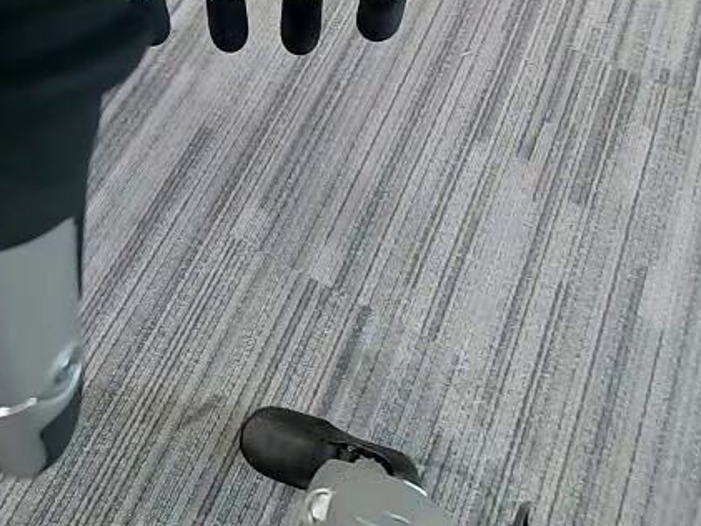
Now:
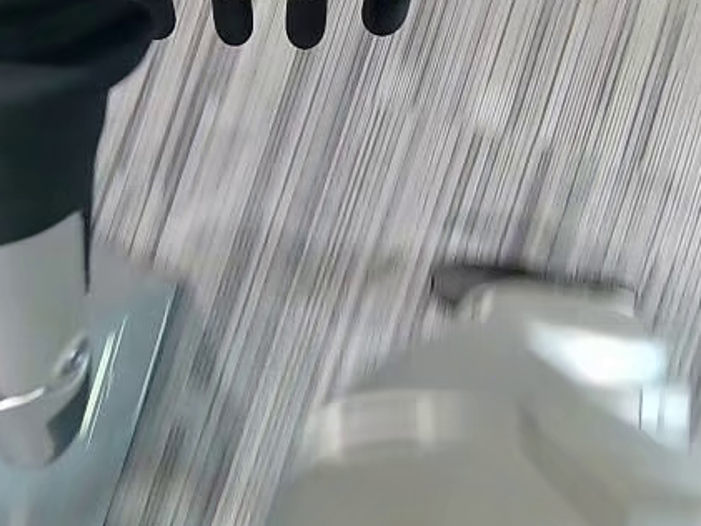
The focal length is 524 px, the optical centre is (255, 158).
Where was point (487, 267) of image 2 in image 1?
[300, 419]
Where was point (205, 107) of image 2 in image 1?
hidden
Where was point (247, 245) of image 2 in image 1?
hidden
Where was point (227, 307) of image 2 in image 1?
hidden
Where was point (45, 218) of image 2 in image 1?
on the gripper
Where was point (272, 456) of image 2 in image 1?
out of view
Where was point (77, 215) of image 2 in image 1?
on the gripper
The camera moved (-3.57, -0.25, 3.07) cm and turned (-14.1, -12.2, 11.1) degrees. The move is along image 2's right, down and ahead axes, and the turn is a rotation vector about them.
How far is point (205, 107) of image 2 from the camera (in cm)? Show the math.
Same point in image 1: hidden, so can't triangulate
Estimated depth ≈ 66.1 cm
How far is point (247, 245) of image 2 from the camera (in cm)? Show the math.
Same point in image 1: hidden, so can't triangulate
Estimated depth ≈ 62.6 cm
